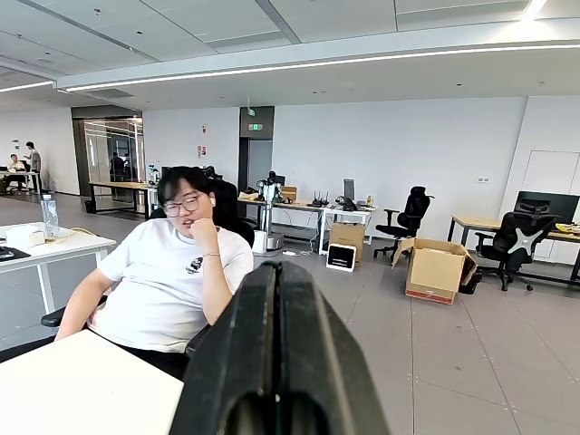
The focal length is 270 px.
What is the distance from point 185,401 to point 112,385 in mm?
609

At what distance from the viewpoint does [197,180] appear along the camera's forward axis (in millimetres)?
879

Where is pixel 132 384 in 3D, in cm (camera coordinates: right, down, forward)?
(-29.4, 27.9, 52.7)

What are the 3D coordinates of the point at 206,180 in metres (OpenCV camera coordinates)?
(-0.266, -0.192, 0.909)

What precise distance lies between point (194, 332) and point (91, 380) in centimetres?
38.9

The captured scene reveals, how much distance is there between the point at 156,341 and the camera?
2.820 feet

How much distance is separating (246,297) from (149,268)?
3.049ft

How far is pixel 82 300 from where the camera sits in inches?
34.46

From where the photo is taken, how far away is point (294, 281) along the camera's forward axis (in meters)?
0.077

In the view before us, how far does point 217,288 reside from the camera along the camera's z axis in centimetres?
79.0

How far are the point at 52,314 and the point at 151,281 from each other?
1.512 ft

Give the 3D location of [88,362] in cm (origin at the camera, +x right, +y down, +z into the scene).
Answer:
(-41.3, 25.8, 57.2)

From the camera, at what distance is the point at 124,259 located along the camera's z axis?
921mm

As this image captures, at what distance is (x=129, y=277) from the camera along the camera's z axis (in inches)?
35.54

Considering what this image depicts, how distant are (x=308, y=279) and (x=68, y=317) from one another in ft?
3.451

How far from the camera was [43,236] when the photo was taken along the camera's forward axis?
1.362 metres

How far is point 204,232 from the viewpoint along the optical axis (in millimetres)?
830
